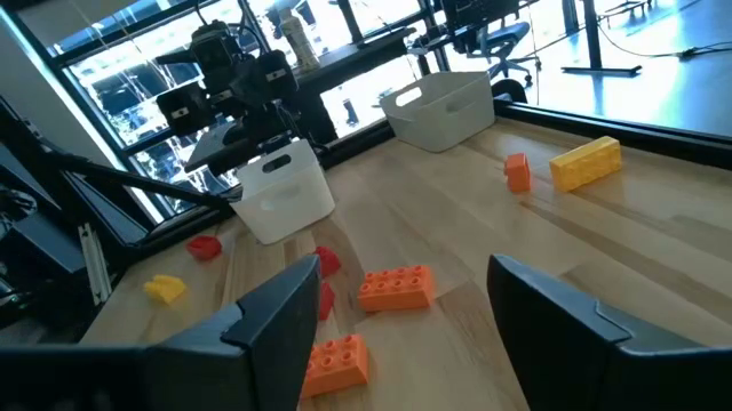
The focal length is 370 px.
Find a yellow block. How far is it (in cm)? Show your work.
Location: (590, 161)
Edge pixels: (579, 148), (593, 179)
Size in the image = √((593 − 579)² + (179 − 148)²) = 34 px
True size ≈ 3.5 cm
Distance = focal length × true size / size in the image = 370 × 3.5 / 34 = 38.1 cm
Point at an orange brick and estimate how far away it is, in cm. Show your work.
Location: (517, 171)
Edge pixels: (513, 154), (521, 191)
Size in the image = √((521 − 513)² + (191 − 154)²) = 38 px
True size ≈ 4.3 cm
Distance = focal length × true size / size in the image = 370 × 4.3 / 38 = 41.9 cm
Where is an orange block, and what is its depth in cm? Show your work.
Location: (336, 371)
Edge pixels: (326, 342), (338, 390)
Size in the image = √((338 − 326)² + (390 − 342)²) = 49 px
True size ≈ 3.6 cm
Distance = focal length × true size / size in the image = 370 × 3.6 / 49 = 27.2 cm
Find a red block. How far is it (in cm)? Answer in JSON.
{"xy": [328, 292], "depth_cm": 37.8}
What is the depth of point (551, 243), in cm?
32.3
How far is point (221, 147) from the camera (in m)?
1.029
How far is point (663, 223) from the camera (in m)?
0.294
